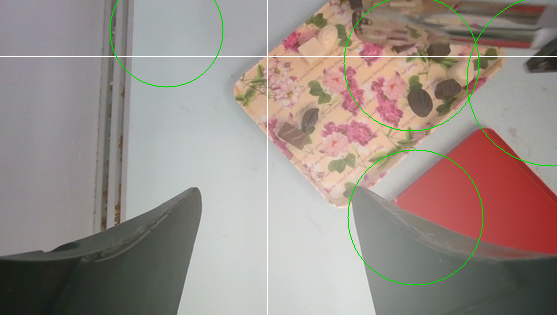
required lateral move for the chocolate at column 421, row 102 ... right
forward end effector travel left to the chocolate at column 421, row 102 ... 7.5 in
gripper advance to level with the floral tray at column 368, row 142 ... 6.3 in
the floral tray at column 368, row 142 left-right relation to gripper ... right
